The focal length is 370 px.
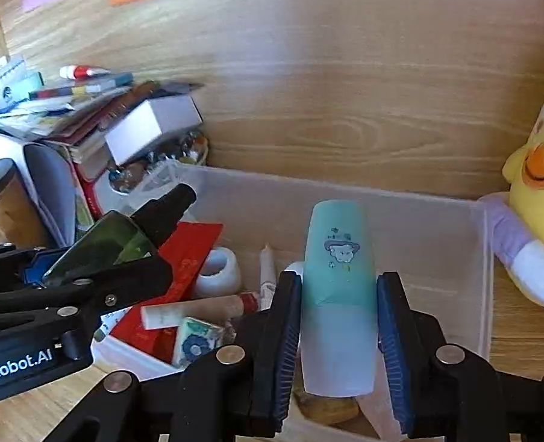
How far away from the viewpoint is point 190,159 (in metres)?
0.34

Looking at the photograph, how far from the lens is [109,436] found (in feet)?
0.19

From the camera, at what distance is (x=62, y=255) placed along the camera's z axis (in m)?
0.16

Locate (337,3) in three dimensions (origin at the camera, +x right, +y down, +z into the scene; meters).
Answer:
(0.047, -0.172, 0.257)

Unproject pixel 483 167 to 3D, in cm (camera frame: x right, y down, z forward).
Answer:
(19.0, -4.7, 29.5)

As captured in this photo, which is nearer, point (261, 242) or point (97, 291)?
point (97, 291)

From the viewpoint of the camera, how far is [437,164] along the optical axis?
0.31m

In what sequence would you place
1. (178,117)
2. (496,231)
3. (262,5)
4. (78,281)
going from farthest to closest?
(178,117) > (262,5) > (496,231) > (78,281)

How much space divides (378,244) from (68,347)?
0.22 m

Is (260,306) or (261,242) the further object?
(261,242)

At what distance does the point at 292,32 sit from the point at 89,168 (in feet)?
0.78

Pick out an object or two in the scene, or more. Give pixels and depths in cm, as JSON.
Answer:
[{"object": "mint-green capped tube", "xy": [338, 300], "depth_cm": 10.8}]

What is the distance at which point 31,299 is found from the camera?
103 millimetres

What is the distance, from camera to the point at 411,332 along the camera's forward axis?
0.08m

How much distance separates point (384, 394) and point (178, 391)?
0.485ft

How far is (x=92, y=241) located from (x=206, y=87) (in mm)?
234

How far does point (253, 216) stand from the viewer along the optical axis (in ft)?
0.97

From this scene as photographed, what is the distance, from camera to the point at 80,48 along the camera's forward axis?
1.238 feet
